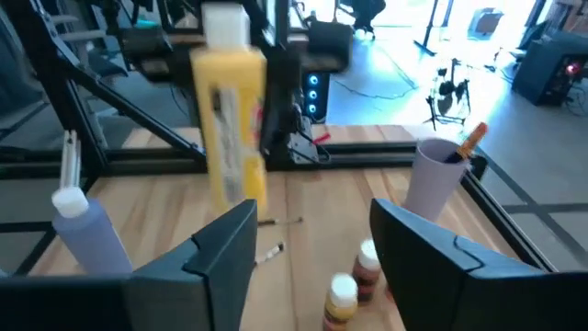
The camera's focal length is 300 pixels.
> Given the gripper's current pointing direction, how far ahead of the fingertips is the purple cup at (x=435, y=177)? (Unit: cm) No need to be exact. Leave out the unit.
31
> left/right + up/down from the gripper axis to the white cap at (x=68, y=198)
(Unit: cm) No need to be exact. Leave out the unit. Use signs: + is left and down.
+25, +9
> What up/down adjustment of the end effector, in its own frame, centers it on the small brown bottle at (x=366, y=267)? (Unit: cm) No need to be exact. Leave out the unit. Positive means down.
+18
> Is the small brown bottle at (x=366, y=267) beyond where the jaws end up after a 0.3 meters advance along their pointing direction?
no
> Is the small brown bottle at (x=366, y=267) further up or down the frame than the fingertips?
down
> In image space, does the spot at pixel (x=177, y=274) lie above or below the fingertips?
below
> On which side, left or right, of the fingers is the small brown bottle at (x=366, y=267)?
right
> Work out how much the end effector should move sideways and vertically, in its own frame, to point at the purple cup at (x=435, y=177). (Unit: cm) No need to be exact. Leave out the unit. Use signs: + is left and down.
-20, +12
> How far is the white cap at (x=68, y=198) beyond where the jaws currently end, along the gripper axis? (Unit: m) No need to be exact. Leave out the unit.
0.18
